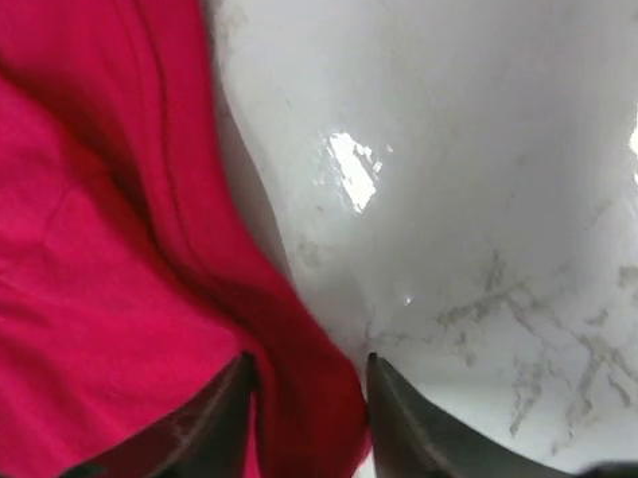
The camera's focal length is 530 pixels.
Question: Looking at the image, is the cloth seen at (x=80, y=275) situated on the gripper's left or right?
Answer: left

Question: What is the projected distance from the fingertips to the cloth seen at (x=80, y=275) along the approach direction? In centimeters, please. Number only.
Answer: 2.8

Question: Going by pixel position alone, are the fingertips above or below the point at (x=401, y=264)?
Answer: below

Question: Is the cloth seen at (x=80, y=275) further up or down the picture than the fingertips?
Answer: up

